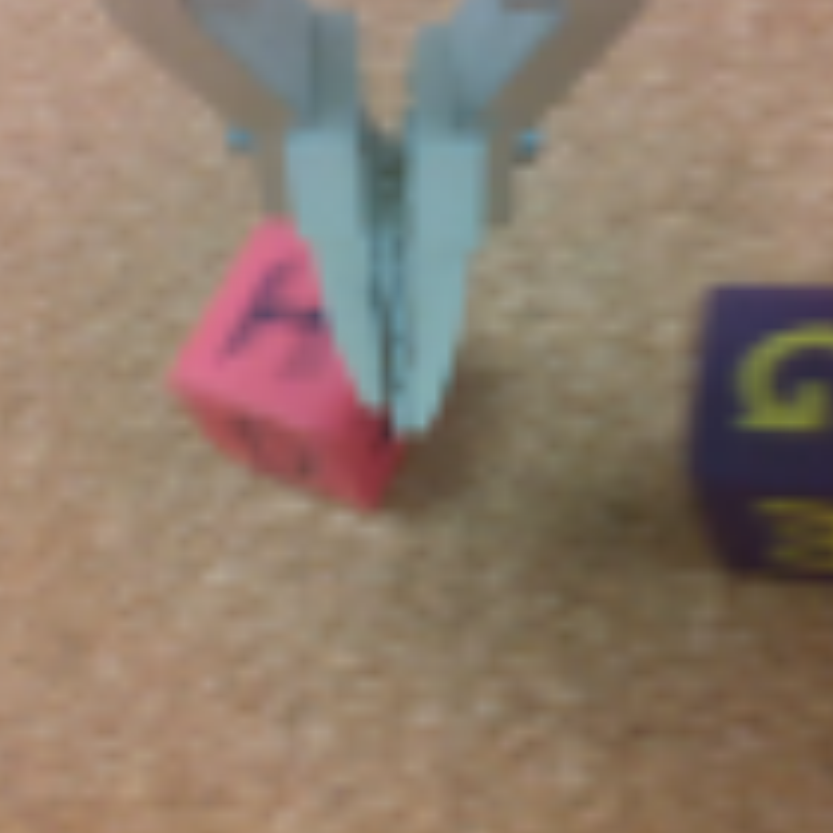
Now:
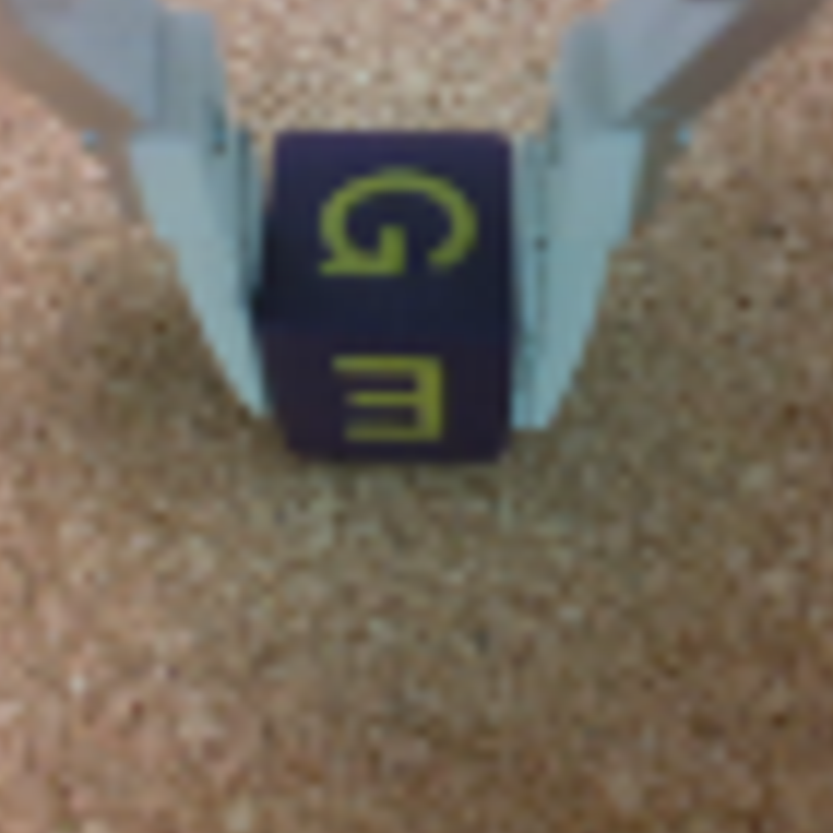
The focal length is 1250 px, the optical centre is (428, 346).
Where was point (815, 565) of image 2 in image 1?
out of view
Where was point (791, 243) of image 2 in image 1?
out of view
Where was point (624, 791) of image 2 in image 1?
out of view
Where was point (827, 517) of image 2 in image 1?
out of view
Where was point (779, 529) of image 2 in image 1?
out of view
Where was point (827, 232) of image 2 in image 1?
out of view
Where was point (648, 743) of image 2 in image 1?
out of view
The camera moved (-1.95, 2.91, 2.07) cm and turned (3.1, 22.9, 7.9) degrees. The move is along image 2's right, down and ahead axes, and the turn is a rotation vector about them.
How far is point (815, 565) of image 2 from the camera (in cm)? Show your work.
Match in image 1: out of view, so can't triangulate
Estimated depth: about 18.0 cm
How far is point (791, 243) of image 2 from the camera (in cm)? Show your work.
Match in image 1: out of view, so can't triangulate
Estimated depth: about 21.2 cm
